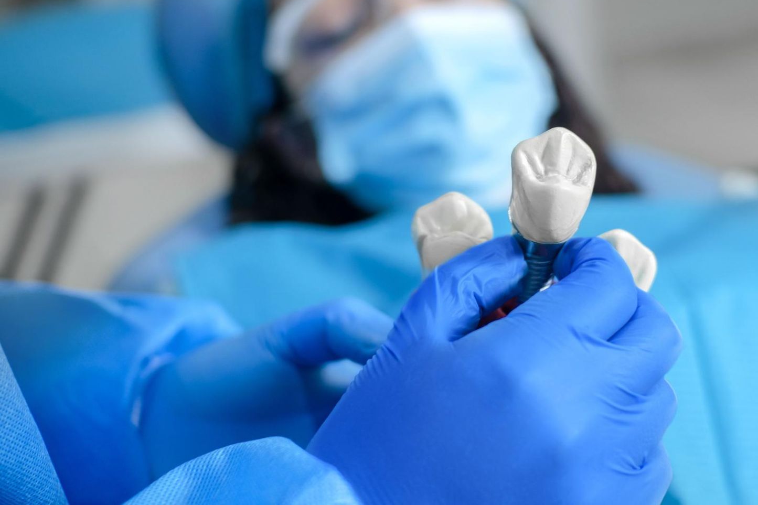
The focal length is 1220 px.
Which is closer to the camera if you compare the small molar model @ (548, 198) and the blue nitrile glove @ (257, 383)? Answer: Looks like the small molar model.
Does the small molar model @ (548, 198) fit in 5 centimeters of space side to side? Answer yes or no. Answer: yes
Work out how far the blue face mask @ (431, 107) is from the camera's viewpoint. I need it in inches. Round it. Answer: Close to 26 inches.
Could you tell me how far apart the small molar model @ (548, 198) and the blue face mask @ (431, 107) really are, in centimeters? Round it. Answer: It comes to 26 centimeters.
